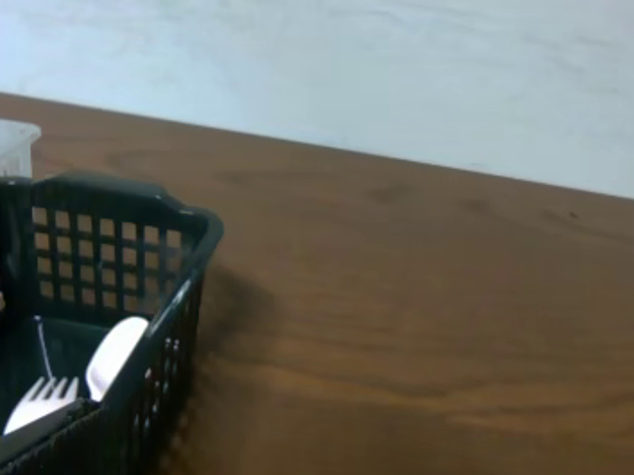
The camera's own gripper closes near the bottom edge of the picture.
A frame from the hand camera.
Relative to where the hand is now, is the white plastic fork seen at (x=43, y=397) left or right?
Left
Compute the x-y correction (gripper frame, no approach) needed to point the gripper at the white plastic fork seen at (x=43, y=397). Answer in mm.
159 mm to the left and 107 mm down
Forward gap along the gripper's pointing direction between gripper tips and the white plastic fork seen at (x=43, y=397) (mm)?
~142 mm
